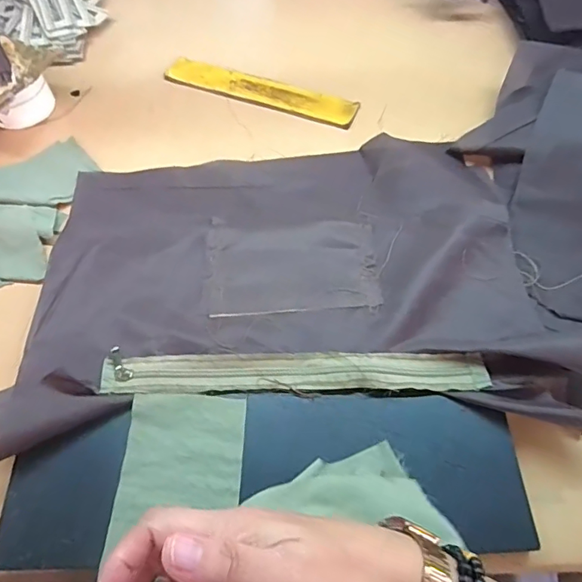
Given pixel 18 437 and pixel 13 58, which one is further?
pixel 13 58

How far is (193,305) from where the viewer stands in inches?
18.04

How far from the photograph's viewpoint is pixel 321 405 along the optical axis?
1.332 feet

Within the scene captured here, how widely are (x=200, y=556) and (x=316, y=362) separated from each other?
236mm

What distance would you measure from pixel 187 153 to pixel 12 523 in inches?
16.83

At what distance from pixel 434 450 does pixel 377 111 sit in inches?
16.82

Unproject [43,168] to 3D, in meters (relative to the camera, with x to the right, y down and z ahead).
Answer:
(-0.300, -0.148, 0.577)

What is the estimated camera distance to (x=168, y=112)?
0.635 meters

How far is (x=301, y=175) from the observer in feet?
1.835

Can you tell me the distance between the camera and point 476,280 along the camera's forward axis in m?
0.454

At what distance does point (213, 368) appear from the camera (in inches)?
16.56

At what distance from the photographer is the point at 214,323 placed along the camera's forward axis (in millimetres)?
448

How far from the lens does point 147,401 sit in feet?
1.334

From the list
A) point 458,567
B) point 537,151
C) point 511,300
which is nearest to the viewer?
point 458,567

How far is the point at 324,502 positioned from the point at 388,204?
1.034 feet

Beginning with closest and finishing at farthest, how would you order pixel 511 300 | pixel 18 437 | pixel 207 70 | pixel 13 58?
pixel 18 437 < pixel 511 300 < pixel 13 58 < pixel 207 70

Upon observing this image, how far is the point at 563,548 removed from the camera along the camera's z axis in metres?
0.370

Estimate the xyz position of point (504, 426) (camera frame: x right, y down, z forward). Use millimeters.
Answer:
(176, 113, 394)

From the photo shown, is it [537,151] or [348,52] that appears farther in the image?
[348,52]

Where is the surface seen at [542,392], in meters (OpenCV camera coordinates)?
(0.209, 0.085, 0.395)

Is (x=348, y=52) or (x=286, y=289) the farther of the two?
(x=348, y=52)

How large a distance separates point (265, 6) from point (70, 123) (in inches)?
14.68

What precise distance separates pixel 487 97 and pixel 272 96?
28.5 cm
